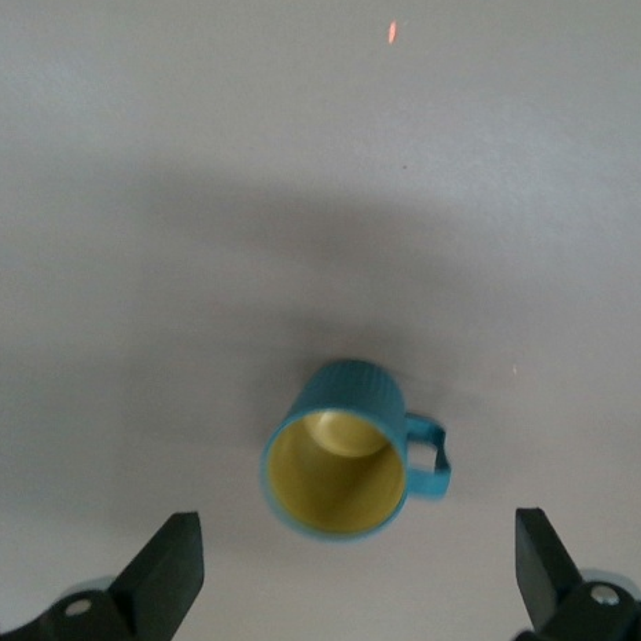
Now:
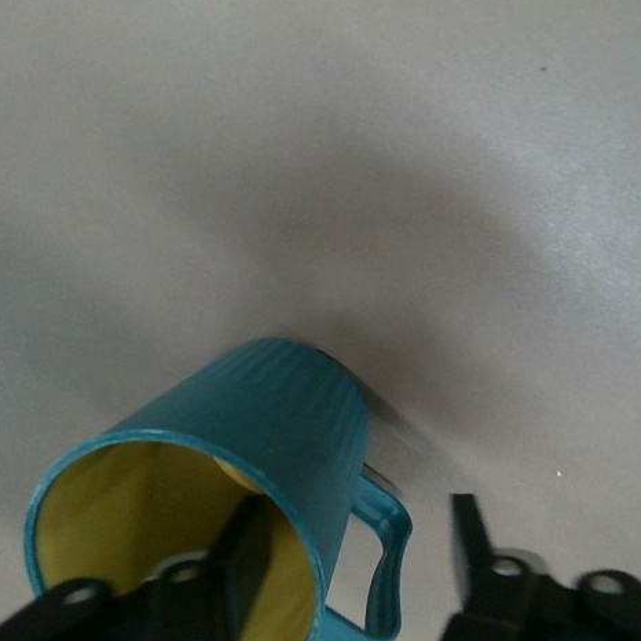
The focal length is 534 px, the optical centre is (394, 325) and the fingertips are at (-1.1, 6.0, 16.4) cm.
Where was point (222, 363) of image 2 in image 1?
[312, 385]
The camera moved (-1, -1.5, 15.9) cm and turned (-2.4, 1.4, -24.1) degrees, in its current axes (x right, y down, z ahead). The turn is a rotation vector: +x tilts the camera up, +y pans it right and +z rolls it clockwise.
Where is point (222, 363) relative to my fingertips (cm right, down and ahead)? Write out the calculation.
Same point in image 1: (312, 385)
Lens distortion: small
Without the rotation = (312, 385) rotated by (2.4, -1.4, 24.1) degrees = (286, 322)
Parallax in x = 286 - 222 = 64 px
Pixels from centre = 286 - 394 = -108 px
Depth = (focal length × move right - pixels from centre × move ahead) / parallax = (534 × (-1) - (-108) × 15.9) / 64 = (-534 - (-1717.2)) / 64 = 1183.2 / 64 = 18.5 cm
Right of the camera = (x - centre x) × depth / focal length = (222 - 394) × 18.5 / 534 = -6.0 cm
Down from the camera = (y - centre y) × depth / focal length = (363 - 325) × 18.5 / 534 = 1.3 cm
Offset = (right, down, depth) - fingertips = (-6.0, 1.3, 18.5) - (-1.1, 6.0, 16.4) = (-4.9, -4.7, 2.1) cm
If I closed now, would that point be between the fingertips? no
